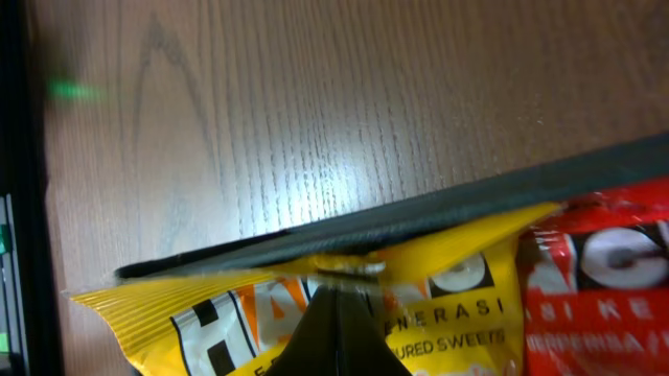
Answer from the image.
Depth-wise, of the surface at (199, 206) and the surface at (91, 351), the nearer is the surface at (199, 206).
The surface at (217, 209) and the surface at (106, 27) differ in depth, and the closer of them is the surface at (217, 209).
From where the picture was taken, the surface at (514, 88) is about 4.7 in away.
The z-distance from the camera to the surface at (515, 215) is 3.6 in.
